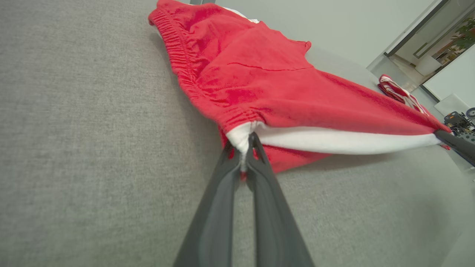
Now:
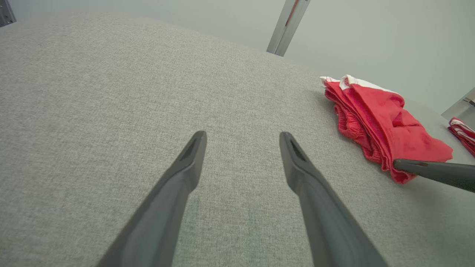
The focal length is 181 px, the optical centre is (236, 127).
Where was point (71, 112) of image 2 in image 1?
out of view
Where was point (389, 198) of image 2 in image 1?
[335, 192]
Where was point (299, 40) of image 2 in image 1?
out of view
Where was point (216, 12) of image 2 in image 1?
out of view
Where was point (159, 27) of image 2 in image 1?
out of view
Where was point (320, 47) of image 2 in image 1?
out of view
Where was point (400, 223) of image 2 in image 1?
[348, 223]
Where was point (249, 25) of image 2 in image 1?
out of view
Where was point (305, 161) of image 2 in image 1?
on the gripper
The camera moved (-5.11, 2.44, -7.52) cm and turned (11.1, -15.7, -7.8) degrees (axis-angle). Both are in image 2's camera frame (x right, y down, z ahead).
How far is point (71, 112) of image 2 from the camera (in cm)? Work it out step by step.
Match in image 1: out of view, so can't triangulate
Depth ≈ 16.0 cm
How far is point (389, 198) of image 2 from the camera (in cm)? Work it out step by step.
Match in image 1: (335, 192)
Lens distortion: too large to triangulate
Depth ≈ 19.7 cm
